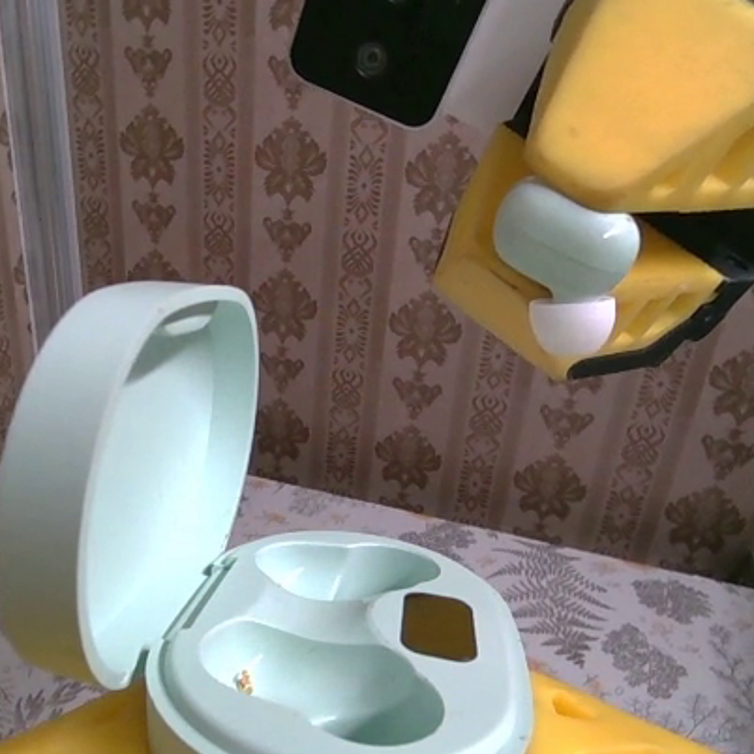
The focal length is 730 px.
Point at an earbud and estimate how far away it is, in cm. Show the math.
Position in the image: (571, 248)
Edge pixels: (496, 250), (609, 288)
Apparent size = √((609 - 496)² + (288 - 250)²) = 119 px
Real size ≈ 1.7 cm
Distance from the camera = focal length · real size / apparent size = 730 · 1.7 / 119 = 10.4 cm
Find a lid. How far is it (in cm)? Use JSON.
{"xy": [130, 439], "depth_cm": 8.6}
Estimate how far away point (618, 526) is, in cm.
70.1
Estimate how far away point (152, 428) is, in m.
0.090
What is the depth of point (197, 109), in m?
0.664
